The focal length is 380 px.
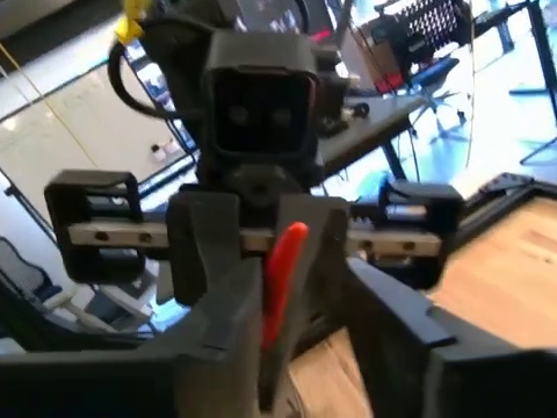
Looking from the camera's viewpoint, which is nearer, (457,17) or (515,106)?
(457,17)

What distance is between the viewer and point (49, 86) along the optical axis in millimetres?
2912

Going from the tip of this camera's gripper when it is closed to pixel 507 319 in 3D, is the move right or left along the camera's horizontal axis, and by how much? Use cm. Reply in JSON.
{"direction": "right", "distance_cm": 26.7}

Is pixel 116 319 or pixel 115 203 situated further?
pixel 116 319

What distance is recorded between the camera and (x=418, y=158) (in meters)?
2.986

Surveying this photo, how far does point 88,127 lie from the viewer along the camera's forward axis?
9.613 feet

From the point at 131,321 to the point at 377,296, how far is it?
77.15 inches

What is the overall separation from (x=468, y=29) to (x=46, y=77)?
2.985 m

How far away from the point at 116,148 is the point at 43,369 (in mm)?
3301

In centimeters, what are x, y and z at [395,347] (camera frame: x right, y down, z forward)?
(2.2, 2.6, 7.2)

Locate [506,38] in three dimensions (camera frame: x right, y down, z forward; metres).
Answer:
(2.198, -1.641, 3.635)

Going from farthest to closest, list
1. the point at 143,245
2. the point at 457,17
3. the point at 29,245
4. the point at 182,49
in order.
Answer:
the point at 29,245 → the point at 457,17 → the point at 182,49 → the point at 143,245

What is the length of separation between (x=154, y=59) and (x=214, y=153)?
0.258ft

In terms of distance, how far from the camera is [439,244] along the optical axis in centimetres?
17.7

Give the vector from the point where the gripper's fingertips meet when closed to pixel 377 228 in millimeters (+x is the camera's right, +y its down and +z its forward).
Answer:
(39, -10, 73)

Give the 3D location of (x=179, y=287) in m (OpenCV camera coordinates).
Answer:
(-0.045, 0.036, 0.171)

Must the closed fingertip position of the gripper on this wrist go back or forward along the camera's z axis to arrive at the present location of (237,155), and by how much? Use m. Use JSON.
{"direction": "forward", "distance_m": 0.067}

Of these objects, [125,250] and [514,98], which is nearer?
[125,250]

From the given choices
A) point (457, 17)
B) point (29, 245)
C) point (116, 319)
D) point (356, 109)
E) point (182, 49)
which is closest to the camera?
point (182, 49)

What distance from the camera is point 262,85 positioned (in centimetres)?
16.0

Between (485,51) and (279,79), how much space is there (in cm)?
428.4

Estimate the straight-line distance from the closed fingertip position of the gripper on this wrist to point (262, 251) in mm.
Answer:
66

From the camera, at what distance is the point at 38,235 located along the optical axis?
2.903 metres

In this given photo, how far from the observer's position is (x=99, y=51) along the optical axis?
298.6 cm

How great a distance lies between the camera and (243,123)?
0.174 meters

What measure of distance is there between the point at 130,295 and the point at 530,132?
2.641 meters

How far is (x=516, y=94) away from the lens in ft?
10.149
